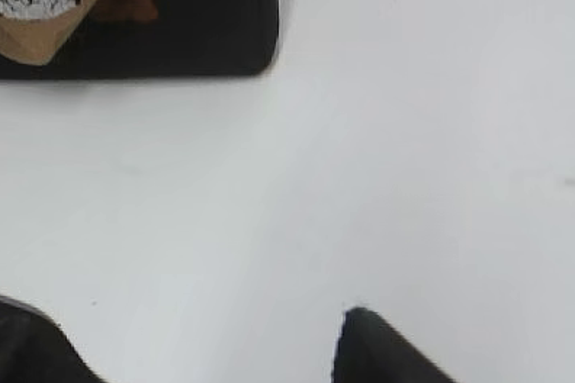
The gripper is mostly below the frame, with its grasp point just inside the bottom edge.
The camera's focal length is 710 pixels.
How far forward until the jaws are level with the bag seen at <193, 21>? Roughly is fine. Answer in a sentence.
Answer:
The axial distance from the jaws to the bag seen at <193, 21> is 28 cm.
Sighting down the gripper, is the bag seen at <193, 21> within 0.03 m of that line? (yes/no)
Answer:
Yes
